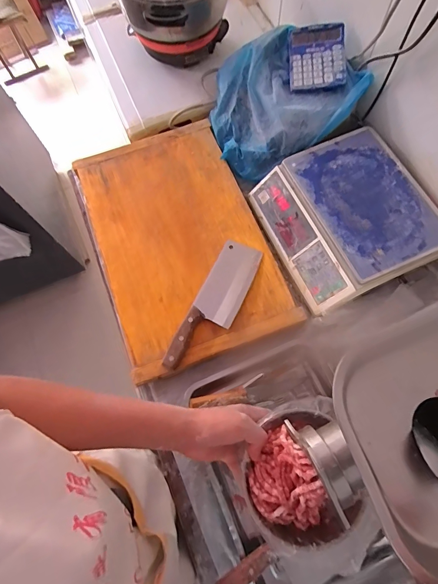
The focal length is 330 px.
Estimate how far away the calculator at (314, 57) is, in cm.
72.6
